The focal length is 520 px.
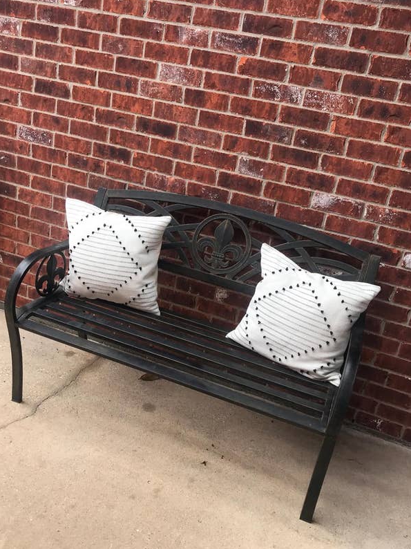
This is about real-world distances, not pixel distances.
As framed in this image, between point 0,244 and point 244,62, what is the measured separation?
174 cm

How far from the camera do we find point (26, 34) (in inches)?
102

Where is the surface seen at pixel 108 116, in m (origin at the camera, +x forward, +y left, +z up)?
(2.57, 0.48, 0.78)

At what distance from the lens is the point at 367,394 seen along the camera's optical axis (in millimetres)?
2472

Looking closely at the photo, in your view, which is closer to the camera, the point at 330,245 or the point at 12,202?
the point at 330,245

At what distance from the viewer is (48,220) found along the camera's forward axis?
2.86 meters

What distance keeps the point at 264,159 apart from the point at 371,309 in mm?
824

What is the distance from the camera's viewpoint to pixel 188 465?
7.00ft

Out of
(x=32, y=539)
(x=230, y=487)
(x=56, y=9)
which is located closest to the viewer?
(x=32, y=539)

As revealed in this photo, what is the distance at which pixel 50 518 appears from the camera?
179 centimetres

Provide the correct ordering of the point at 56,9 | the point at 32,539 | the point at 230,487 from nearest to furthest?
1. the point at 32,539
2. the point at 230,487
3. the point at 56,9

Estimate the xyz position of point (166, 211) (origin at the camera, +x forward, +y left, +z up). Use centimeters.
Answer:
(249, 18, 30)

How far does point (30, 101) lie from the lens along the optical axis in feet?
8.87

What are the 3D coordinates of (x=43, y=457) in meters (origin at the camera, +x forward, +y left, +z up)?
(2.05, 0.63, -0.71)

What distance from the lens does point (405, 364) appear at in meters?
2.37

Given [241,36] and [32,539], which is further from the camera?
[241,36]

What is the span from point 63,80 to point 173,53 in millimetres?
612

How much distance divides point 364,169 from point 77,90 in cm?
145

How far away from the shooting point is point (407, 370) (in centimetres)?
238

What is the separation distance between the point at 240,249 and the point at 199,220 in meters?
0.29

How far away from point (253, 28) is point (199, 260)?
1.04 meters

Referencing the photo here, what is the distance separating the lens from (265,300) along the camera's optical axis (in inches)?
84.7

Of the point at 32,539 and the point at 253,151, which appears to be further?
the point at 253,151
